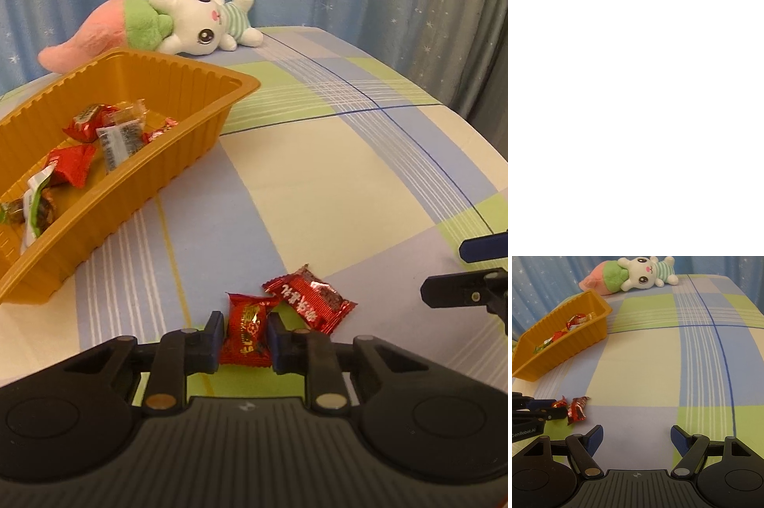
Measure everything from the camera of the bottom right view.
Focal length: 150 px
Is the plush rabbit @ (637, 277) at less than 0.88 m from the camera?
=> yes
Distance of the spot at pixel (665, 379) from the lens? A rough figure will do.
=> about 0.22 m
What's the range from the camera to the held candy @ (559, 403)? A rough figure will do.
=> about 0.22 m
